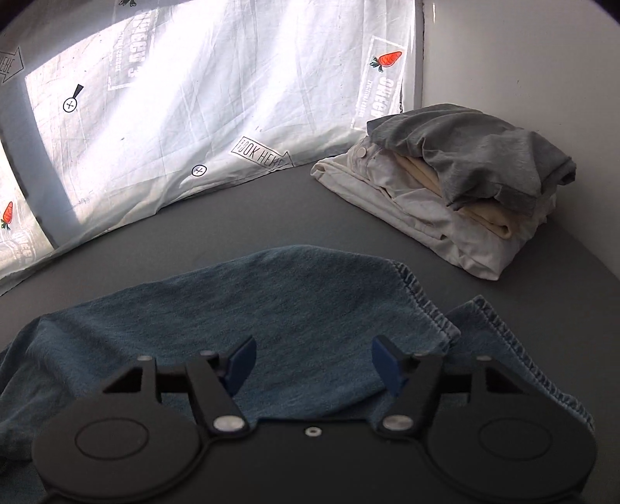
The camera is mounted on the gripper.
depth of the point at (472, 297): 28.2 centimeters.
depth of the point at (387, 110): 53.7 centimeters.
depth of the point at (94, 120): 32.0 centimeters.
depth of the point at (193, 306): 29.6 centimeters.
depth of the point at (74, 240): 41.1 centimeters.
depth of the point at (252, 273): 31.5 centimeters.
